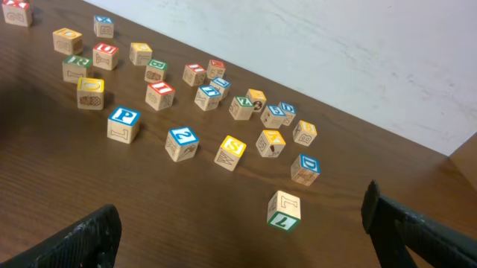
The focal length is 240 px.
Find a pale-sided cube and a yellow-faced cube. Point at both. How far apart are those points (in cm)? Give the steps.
Pale-sided cube: pixel (182, 140), depth: about 29.7 cm
Yellow-faced cube: pixel (232, 147), depth: about 31.9 cm
Gap in the image plane: about 6.2 cm
Depth gap = 31.9 - 29.7 = 2.2 cm
Distance = sqrt(gap in the image plane^2 + depth gap^2) = sqrt(6.2^2 + 2.2^2) = 6.6 cm
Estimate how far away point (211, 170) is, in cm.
31.9
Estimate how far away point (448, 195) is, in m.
0.49
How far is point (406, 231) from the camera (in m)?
0.07
